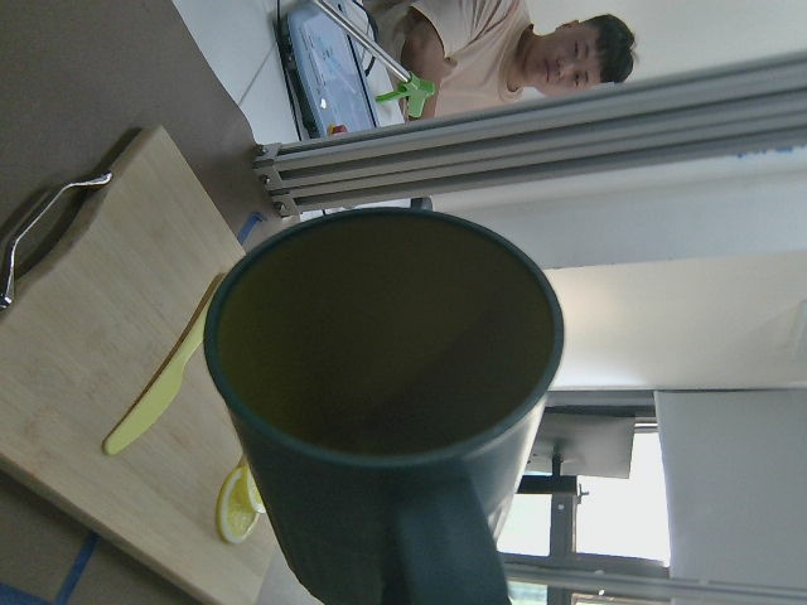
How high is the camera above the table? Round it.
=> 0.31m
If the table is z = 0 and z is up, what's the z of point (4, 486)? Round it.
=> 0.00m
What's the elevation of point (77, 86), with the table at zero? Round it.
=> 0.00m
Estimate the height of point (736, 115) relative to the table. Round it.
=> 0.41m
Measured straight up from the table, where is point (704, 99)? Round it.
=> 0.39m
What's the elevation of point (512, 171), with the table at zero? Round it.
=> 0.24m
